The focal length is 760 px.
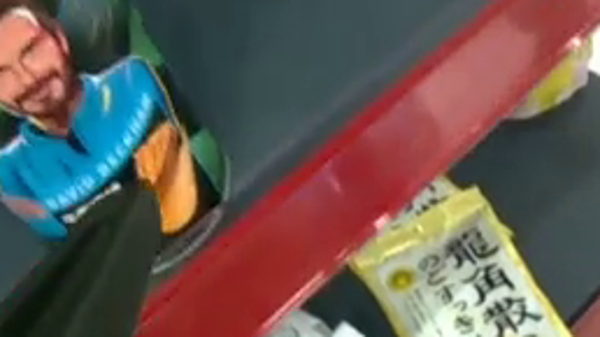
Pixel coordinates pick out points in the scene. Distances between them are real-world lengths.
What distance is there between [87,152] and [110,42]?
30 millimetres

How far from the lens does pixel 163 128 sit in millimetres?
232

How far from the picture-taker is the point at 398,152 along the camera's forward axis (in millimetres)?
285

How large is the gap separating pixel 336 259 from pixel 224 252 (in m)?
0.04

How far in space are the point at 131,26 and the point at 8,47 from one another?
38mm

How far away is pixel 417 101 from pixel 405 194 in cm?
3.5

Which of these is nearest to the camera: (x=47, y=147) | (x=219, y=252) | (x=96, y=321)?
(x=96, y=321)

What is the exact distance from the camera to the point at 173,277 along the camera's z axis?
253 millimetres

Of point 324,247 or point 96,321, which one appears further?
point 324,247

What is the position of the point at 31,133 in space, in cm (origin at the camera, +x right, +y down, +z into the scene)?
(-6.7, -0.8, 20.5)

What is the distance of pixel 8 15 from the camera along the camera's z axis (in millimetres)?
186

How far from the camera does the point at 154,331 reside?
254mm

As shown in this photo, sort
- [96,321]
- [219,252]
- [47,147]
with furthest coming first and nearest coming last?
1. [219,252]
2. [47,147]
3. [96,321]

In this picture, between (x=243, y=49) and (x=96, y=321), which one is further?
(x=243, y=49)

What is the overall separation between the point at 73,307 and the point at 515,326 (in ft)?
1.86

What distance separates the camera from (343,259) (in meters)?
0.28

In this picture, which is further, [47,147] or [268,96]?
[268,96]

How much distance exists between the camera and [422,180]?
29.3cm

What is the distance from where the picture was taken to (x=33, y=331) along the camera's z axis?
0.316ft

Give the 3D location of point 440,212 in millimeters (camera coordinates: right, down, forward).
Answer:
(131, 42, 705)

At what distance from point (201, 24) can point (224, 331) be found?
0.13 m

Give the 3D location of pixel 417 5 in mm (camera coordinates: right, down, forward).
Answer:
(45, -61, 293)

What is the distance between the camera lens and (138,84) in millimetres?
220
